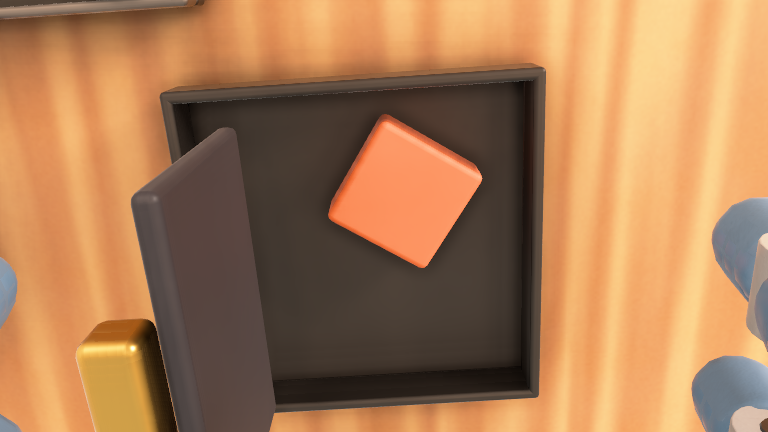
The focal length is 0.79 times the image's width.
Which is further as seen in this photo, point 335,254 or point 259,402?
point 335,254

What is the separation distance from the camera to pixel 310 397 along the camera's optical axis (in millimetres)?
297

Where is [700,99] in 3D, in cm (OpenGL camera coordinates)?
(14.1, 5.2, -27.2)

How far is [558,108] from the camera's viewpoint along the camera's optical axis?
273mm

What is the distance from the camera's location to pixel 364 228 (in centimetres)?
26.3

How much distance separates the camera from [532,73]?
0.795 ft

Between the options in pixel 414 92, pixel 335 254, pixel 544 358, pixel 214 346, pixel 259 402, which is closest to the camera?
pixel 214 346

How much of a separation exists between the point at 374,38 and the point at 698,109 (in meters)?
0.148

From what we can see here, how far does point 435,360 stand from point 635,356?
0.341 ft

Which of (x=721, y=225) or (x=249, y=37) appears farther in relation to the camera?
(x=249, y=37)

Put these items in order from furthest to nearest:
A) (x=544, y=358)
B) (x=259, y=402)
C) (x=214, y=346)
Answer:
(x=544, y=358) > (x=259, y=402) > (x=214, y=346)

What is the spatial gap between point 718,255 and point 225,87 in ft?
0.625

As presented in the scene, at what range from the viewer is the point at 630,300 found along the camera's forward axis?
304 millimetres

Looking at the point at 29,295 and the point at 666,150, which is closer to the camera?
the point at 666,150

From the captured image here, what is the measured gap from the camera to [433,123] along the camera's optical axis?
0.271 m

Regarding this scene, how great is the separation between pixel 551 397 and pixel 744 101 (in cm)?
17.2

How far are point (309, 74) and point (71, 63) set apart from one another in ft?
0.340

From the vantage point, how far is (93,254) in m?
0.295

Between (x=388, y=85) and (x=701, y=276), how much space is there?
184 mm

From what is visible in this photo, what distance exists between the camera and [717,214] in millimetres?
290

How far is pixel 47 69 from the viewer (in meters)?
0.266

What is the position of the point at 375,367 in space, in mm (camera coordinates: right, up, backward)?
(-4, -77, -312)

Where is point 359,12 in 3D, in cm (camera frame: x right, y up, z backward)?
(-1.0, 8.7, -25.9)
